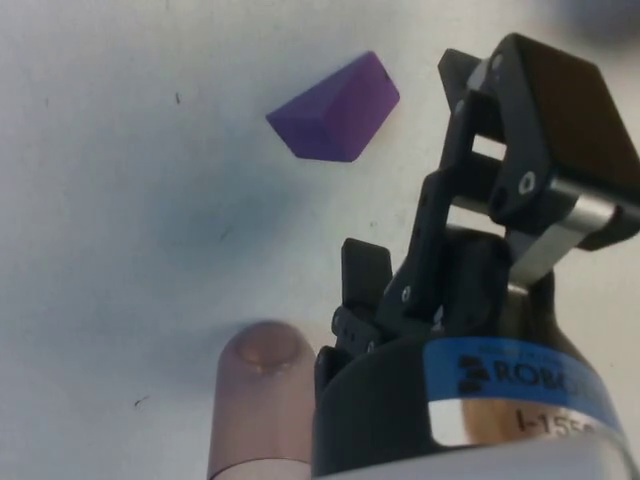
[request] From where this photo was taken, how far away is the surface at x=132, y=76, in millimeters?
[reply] 270 millimeters.
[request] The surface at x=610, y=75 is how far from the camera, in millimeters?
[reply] 287 millimeters.
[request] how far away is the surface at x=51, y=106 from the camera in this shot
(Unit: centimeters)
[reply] 27.7 centimeters.
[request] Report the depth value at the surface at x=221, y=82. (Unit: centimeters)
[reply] 27.5 centimeters.
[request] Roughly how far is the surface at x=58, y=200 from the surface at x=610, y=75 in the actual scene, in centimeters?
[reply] 27.6 centimeters.
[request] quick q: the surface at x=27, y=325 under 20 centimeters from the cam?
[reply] No.
